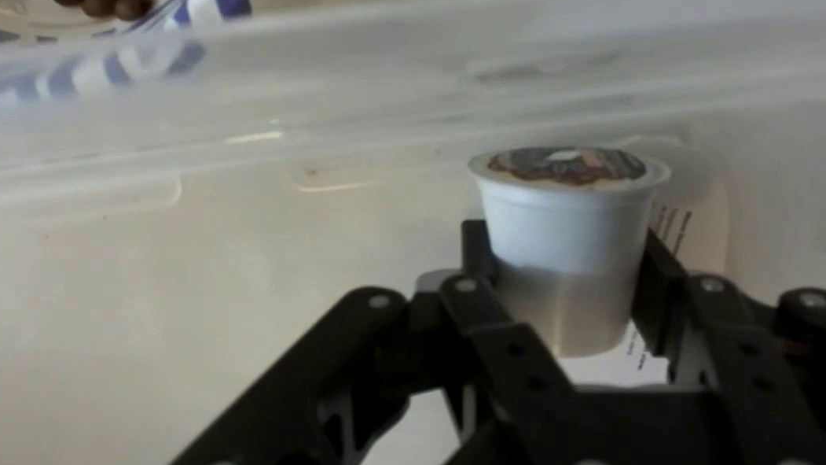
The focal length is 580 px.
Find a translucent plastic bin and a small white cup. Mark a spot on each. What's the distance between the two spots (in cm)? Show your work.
Translucent plastic bin: at (379, 36), depth ≈ 18.5 cm
Small white cup: at (568, 234), depth ≈ 13.7 cm
Offset across the image ≈ 7.9 cm
Depth offset = 18.5 - 13.7 = 4.8 cm
Distance = sqrt(offset across the image^2 + depth offset^2) = sqrt(7.9^2 + 4.8^2) = 9.2 cm
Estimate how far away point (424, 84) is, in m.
0.19
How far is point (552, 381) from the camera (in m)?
0.09
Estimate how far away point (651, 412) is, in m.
0.09
